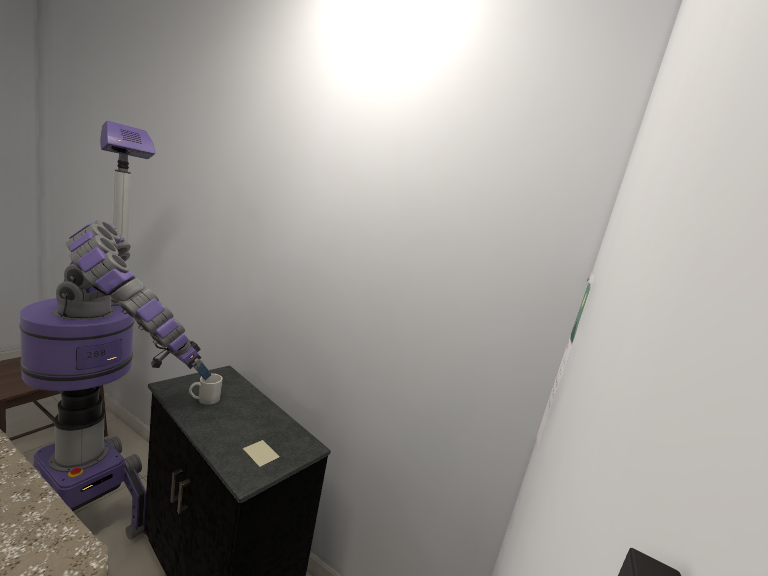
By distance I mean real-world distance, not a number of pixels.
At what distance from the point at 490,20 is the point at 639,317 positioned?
1.141m

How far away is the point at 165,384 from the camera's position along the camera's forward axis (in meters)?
1.468

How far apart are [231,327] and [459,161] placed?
4.286ft

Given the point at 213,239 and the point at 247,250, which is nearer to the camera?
the point at 247,250

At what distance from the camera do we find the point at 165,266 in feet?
6.425

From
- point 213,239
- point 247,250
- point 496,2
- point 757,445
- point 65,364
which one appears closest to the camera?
point 757,445

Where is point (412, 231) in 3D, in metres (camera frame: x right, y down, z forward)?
(0.099, -0.197, 1.240)

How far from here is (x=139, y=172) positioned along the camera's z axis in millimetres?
1984

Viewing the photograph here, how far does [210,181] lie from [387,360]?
1.211 m

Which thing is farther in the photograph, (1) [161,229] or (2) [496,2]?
(1) [161,229]

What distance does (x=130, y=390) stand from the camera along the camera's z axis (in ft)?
7.475

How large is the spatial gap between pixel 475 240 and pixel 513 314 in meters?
0.261

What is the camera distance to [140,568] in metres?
1.528

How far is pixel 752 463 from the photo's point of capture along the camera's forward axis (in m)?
0.090

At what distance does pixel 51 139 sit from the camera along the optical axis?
2438 millimetres

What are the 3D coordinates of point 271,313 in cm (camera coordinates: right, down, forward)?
(-50.7, 11.5, 160.8)

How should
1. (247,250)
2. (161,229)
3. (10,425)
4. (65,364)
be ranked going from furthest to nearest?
(10,425)
(161,229)
(247,250)
(65,364)

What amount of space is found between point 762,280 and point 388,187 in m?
1.212

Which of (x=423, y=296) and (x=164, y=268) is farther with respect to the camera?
(x=164, y=268)

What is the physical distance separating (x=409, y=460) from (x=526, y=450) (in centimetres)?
43.5

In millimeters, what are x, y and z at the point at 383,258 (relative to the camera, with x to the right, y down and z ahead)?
(-2, -108, 1306)

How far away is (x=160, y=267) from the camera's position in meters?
1.982

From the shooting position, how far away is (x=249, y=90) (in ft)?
5.029
